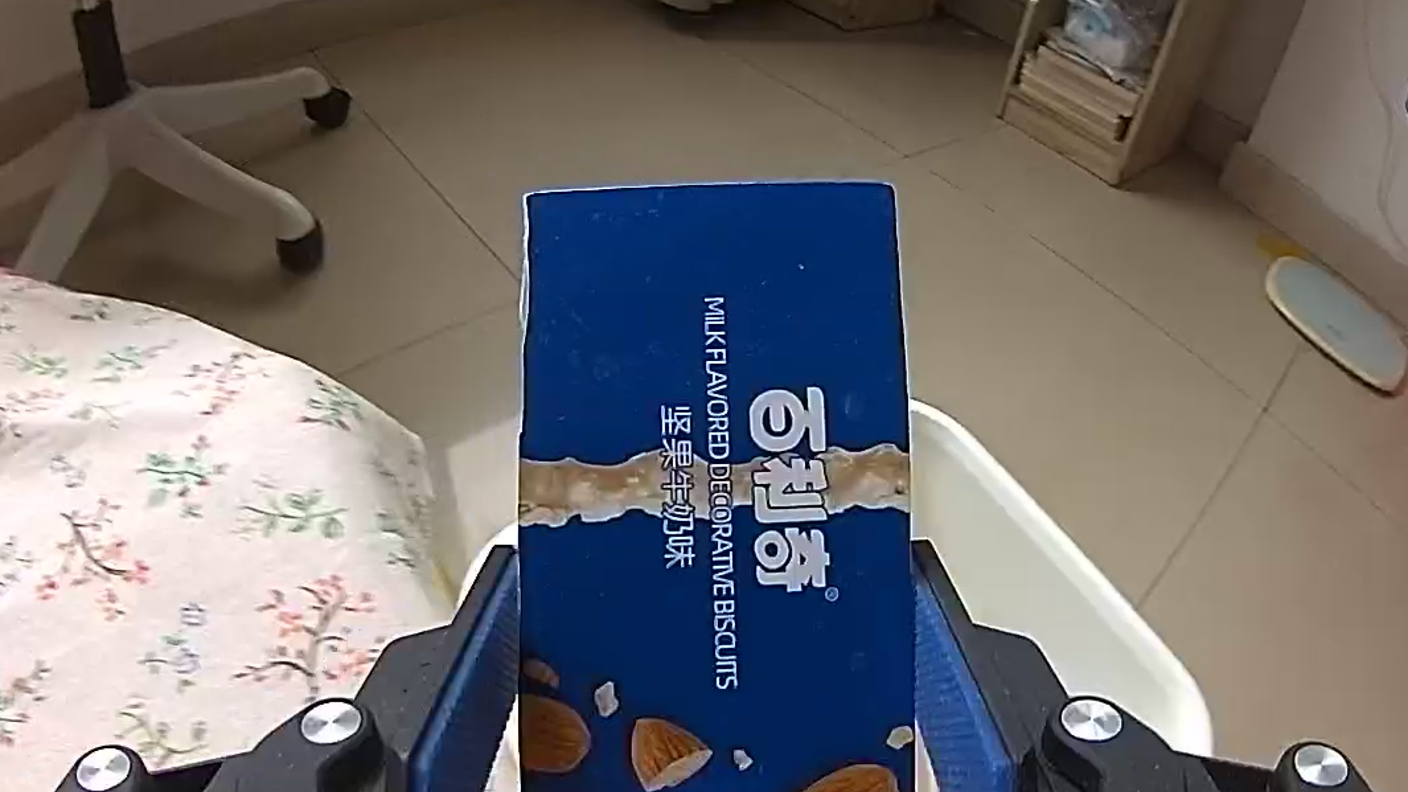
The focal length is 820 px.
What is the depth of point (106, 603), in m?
0.227
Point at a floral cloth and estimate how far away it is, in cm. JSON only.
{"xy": [78, 524], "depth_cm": 24.7}
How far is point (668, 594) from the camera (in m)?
0.104
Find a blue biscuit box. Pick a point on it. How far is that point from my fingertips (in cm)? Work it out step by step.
Where the fingertips would meet: at (710, 576), depth ≈ 13.1 cm
Blue biscuit box: at (717, 470), depth ≈ 10.7 cm
Ahead = object depth - fingertip depth = 10.7 - 13.1 = -2.4 cm
Right of the fingertips ≈ 0.1 cm
Down from the fingertips ≈ -2.1 cm
Straight-line distance = sqrt(ahead^2 + right^2 + down^2) = sqrt((-2.4)^2 + 0.1^2 + (-2.1)^2) = 3.2 cm
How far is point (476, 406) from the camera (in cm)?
66.9
